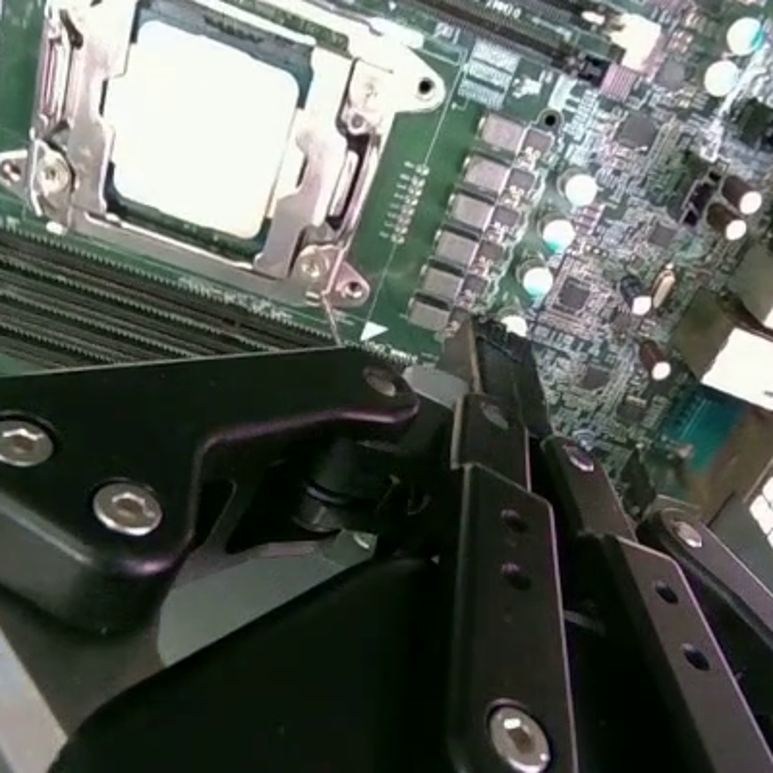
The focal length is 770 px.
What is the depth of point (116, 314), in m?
0.214
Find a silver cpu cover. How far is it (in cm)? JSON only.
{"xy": [205, 140], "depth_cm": 18.6}
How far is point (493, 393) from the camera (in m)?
0.134
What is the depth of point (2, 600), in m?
0.072
